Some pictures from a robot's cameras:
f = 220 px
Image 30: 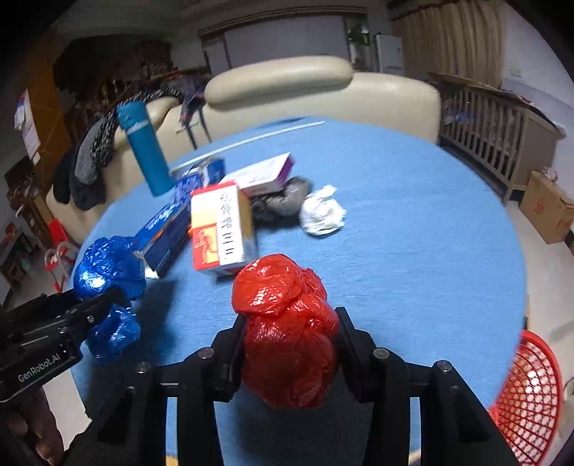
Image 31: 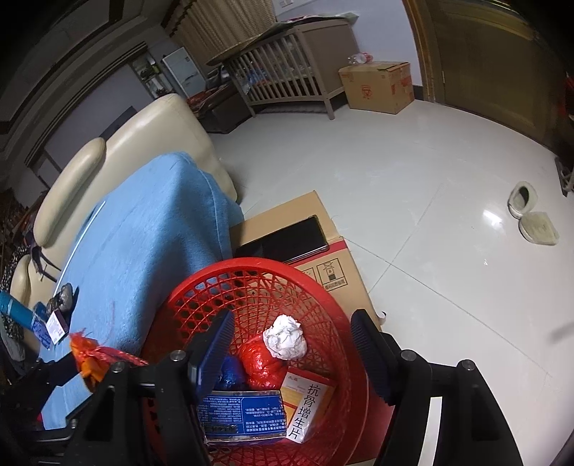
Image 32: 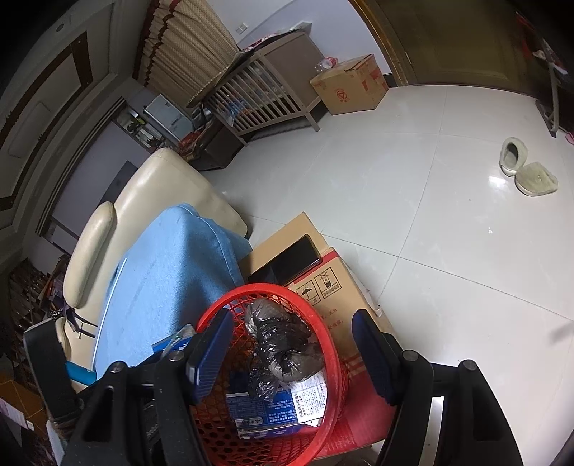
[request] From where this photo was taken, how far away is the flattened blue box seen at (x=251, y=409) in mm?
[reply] 218 mm
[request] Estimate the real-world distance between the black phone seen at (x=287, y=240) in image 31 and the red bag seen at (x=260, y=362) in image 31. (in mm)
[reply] 202 mm
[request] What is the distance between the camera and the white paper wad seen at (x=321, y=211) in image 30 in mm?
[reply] 219 mm
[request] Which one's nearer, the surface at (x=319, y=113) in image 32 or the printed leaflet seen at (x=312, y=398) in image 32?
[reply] The printed leaflet seen at (x=312, y=398) in image 32
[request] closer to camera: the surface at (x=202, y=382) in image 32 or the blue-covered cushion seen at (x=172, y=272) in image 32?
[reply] The surface at (x=202, y=382) in image 32
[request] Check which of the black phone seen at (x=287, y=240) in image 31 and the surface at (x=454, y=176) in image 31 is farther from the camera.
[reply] The surface at (x=454, y=176) in image 31
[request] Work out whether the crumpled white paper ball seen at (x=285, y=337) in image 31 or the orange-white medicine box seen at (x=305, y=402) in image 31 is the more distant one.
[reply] The crumpled white paper ball
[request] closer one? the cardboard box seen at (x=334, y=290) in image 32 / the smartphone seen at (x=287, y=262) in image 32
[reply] The cardboard box
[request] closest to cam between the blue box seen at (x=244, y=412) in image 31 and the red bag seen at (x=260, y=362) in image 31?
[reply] The blue box
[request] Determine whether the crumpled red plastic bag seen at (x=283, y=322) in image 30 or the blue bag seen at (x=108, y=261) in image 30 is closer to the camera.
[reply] The crumpled red plastic bag
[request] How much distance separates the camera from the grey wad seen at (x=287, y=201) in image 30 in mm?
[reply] 219 mm
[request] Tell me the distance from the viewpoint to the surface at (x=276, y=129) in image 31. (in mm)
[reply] 1761 mm
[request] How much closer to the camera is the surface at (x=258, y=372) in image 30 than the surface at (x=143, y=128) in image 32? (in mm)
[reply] 3269 mm
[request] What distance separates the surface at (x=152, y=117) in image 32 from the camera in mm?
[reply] 3117 mm
